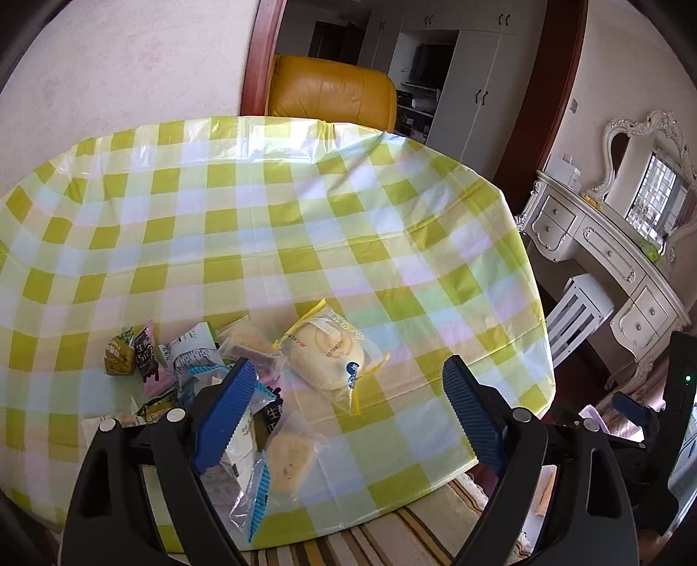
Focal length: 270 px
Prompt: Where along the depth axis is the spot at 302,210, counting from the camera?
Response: The spot at 302,210 sits about 46.1 centimetres away.

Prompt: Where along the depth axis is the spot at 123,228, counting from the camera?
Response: The spot at 123,228 sits about 33.6 centimetres away.

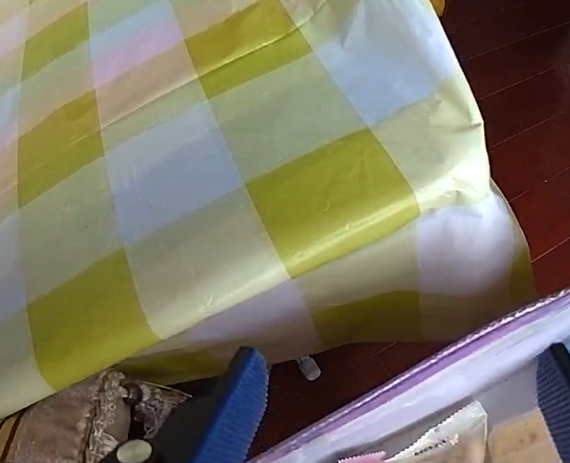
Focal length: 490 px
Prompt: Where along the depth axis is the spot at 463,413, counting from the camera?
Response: The spot at 463,413 sits about 24.5 centimetres away.

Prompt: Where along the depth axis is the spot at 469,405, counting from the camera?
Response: The spot at 469,405 sits about 24.8 centimetres away.

